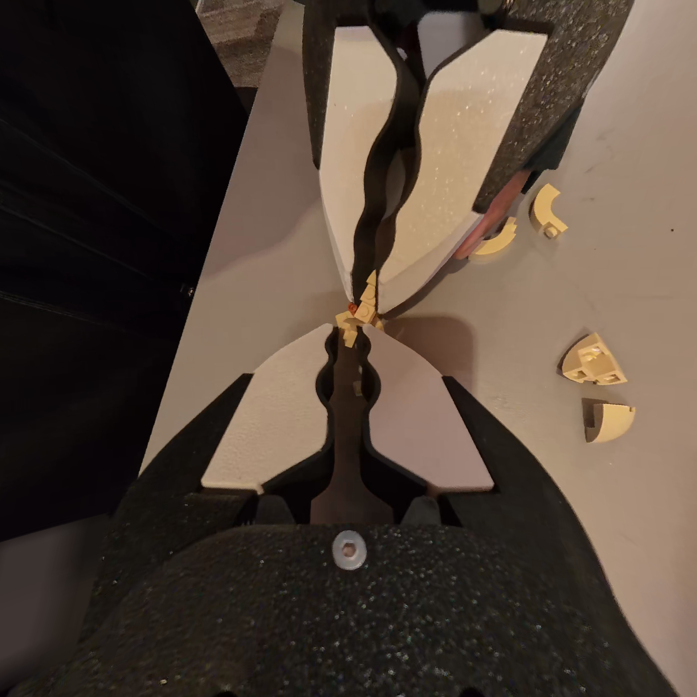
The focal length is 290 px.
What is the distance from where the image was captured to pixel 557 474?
0.125m

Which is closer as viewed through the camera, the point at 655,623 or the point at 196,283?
the point at 655,623

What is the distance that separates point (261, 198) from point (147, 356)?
13.6cm

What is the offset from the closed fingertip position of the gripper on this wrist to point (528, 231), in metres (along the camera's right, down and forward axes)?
(0.091, -0.050, 0.004)

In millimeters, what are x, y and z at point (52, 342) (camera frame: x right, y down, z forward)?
(-158, -3, 156)

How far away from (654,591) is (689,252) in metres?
0.138

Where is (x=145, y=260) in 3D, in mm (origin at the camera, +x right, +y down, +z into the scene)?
(-131, -57, 189)

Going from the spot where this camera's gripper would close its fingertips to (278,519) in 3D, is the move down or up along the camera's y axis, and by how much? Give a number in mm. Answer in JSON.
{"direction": "down", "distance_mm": 43}

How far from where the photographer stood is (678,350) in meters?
0.121

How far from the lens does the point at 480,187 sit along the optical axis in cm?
8.9

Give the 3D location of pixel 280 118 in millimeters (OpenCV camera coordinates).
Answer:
(-50, -170, 216)

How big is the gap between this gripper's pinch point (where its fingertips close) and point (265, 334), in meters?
0.065

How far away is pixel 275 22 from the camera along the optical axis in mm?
1503

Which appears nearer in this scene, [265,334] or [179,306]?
[265,334]

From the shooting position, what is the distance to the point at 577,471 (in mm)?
123

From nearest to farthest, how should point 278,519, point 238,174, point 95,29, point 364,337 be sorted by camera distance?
point 278,519, point 364,337, point 95,29, point 238,174

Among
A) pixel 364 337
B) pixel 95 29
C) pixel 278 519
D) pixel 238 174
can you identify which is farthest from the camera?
pixel 238 174

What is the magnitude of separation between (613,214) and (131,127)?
0.259 m

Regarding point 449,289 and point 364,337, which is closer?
point 364,337

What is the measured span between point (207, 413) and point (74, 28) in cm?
20.2

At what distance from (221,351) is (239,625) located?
0.167 metres

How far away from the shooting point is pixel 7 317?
139 mm

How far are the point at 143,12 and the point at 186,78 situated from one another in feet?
0.102

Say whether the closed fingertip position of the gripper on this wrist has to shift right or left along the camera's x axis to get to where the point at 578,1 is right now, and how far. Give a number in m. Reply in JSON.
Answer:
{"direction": "right", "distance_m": 0.053}

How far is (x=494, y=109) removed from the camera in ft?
0.266

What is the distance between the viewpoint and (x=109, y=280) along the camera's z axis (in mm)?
172

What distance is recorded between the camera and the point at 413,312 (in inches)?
6.20
